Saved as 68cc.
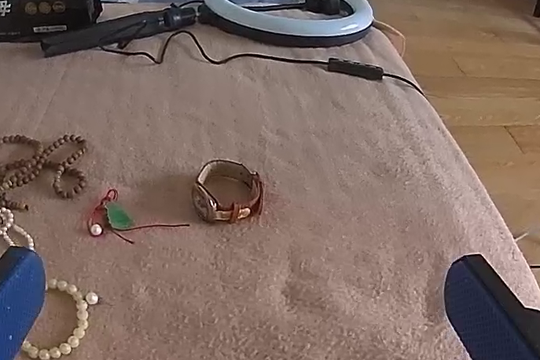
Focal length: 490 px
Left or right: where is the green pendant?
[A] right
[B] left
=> [B] left
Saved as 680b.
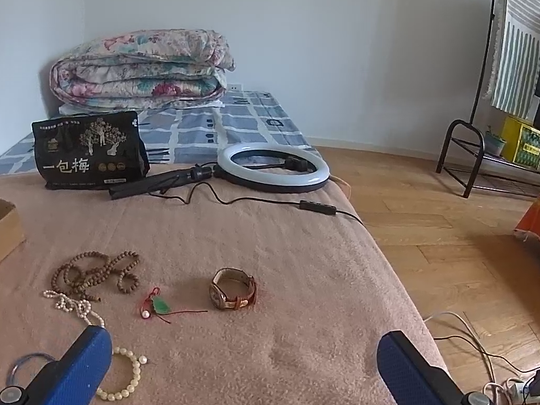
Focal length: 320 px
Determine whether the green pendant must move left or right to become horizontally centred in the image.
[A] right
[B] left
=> [A] right
